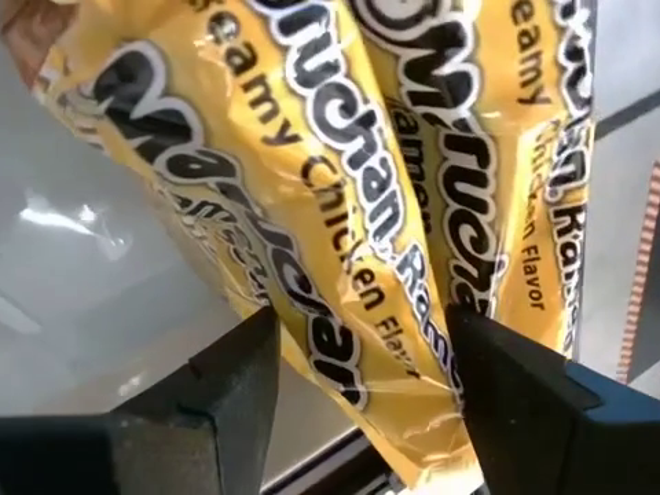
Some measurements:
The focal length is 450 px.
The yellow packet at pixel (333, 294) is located 36 mm from the end effector's fingertips.
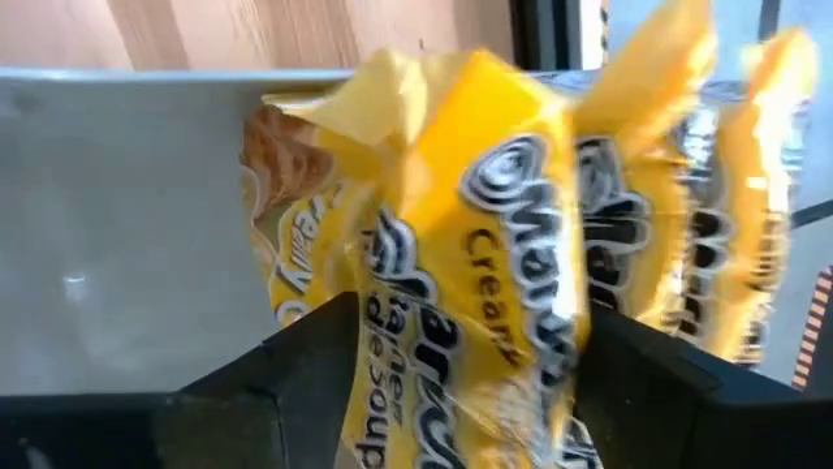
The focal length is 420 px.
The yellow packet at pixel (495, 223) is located 40 mm from the end effector's fingertips.
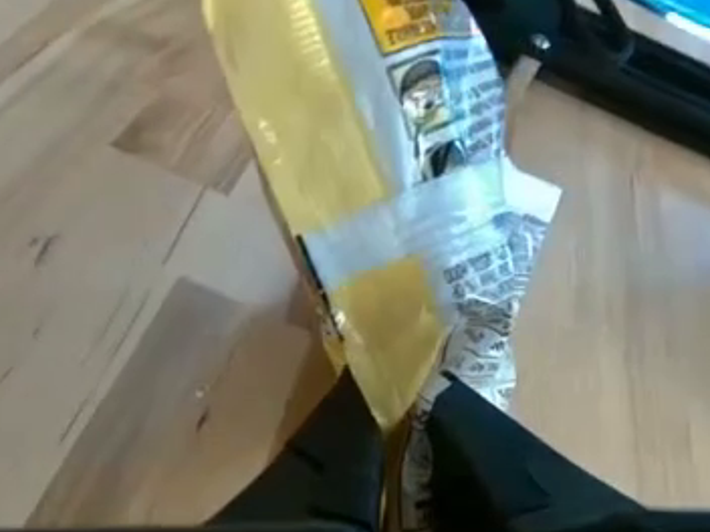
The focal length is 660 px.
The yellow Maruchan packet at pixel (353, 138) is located 42 mm from the end effector's fingertips.
